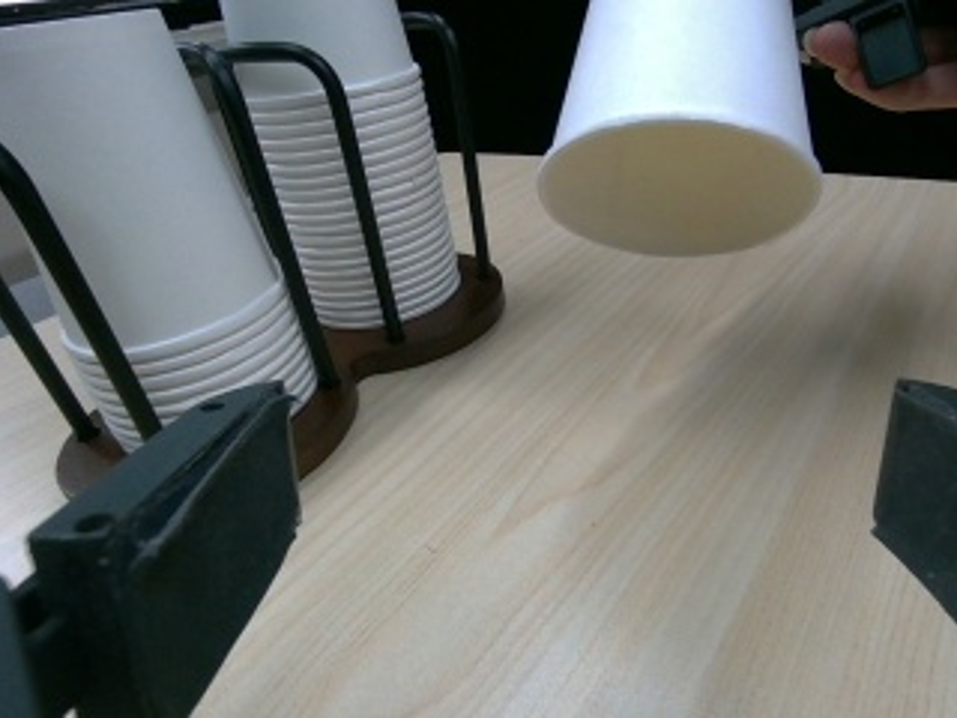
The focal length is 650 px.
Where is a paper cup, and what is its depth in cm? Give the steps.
Position in the image: (677, 172)
Endpoints: (560, 127), (805, 127)
Apparent span = 805 - 560 = 245 px
Real span ≈ 5.9 cm
Distance from the camera = focal length * real span / apparent span = 650 * 5.9 / 245 = 15.7 cm
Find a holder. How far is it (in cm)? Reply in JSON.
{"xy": [351, 351], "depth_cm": 27.2}
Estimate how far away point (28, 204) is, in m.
0.154
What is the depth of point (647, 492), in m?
0.201
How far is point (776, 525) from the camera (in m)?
0.185
